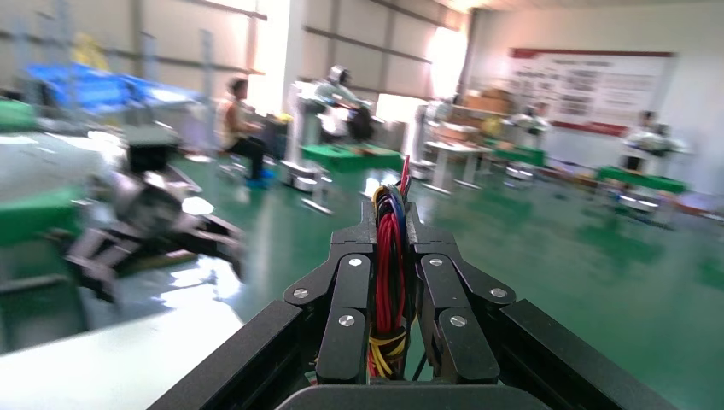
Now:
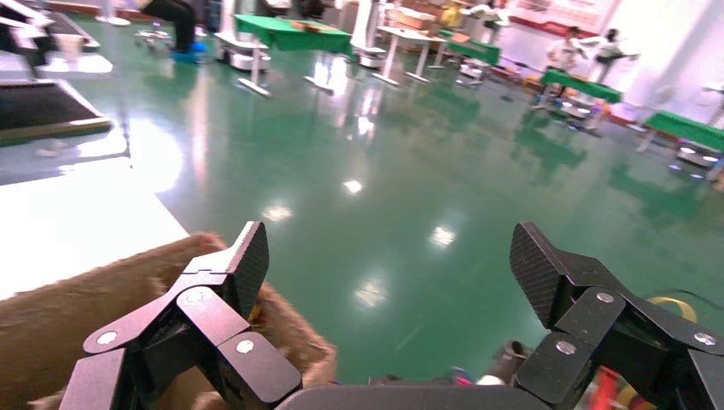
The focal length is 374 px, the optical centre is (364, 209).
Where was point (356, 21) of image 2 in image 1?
[404, 140]
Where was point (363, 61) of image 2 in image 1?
[414, 174]
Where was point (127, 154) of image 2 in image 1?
[212, 281]
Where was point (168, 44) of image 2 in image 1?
[245, 175]
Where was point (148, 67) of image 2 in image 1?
[225, 195]
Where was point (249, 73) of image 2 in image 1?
[311, 193]
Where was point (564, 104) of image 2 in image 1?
[626, 199]
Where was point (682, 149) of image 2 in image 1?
out of view
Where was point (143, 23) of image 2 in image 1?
[223, 158]
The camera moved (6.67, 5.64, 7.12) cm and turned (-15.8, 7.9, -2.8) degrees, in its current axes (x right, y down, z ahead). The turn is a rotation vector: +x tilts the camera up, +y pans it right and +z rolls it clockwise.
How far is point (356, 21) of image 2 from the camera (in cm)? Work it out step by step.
Match in image 1: (404, 140)
Lens distortion: small
Corrected for the turn = (404, 140) rotated by (15.8, -7.9, 2.8) degrees = (360, 26)
Shift in y = 26 − 21 = 5 px, too small to triangulate
Estimated depth ≈ 576.5 cm
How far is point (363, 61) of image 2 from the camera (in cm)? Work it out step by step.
Match in image 1: (414, 174)
Lens distortion: small
Corrected for the turn = (414, 174) rotated by (15.8, -7.9, 2.8) degrees = (368, 67)
Shift in y = 67 − 61 = 6 px, too small to triangulate
Estimated depth ≈ 573.0 cm
